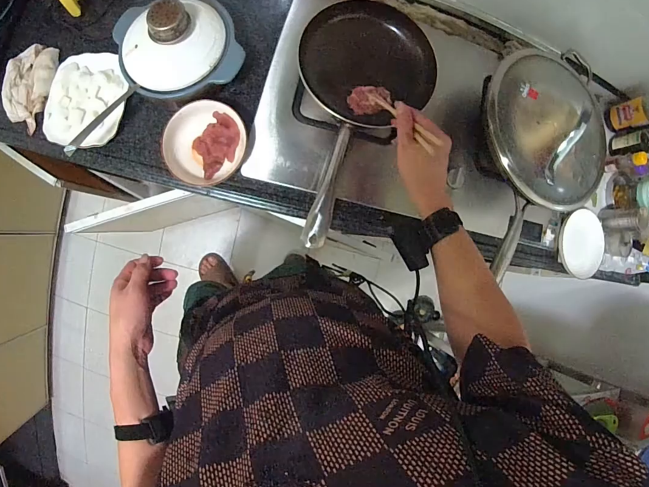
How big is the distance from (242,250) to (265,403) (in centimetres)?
115.2

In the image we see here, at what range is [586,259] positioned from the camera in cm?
81.4

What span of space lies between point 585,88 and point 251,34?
0.747m

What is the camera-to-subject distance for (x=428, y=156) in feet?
1.613

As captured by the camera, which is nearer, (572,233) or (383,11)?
(383,11)

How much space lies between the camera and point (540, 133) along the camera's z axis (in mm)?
585

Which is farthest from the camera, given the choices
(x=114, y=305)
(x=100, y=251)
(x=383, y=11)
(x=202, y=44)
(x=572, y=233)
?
(x=100, y=251)

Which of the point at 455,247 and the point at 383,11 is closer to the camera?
the point at 455,247

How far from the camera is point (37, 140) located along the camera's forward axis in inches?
24.33

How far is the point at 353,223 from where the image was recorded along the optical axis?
72.4 cm

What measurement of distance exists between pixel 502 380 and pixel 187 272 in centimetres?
124.8

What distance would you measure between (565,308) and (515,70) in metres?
1.024

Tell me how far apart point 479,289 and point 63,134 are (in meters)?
0.810

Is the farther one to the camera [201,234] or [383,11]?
[201,234]

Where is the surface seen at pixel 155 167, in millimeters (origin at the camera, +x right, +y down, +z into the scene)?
(-325, -138, 650)

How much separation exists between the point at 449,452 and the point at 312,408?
0.383 ft

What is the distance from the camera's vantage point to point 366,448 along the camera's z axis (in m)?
0.238

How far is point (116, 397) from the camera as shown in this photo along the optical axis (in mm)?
388

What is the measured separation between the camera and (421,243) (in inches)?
18.93

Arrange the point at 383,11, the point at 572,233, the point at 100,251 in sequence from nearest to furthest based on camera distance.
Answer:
1. the point at 383,11
2. the point at 572,233
3. the point at 100,251

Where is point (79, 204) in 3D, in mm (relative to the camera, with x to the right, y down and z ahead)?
(-960, -124, 1226)

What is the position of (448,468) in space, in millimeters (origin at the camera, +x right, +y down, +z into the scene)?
(77, 150, 202)

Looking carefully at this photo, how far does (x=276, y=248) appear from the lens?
1.448m
